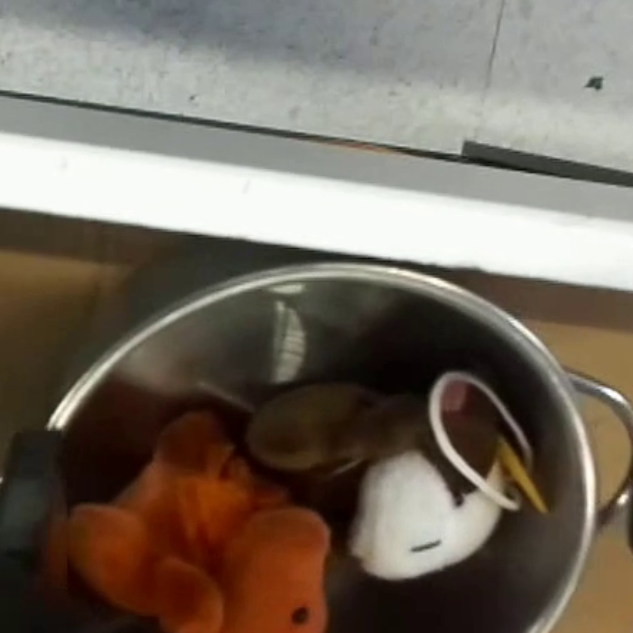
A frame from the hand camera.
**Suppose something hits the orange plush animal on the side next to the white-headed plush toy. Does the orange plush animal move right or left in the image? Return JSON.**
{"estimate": "left"}

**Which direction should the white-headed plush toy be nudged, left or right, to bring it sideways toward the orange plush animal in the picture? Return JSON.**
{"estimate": "left"}

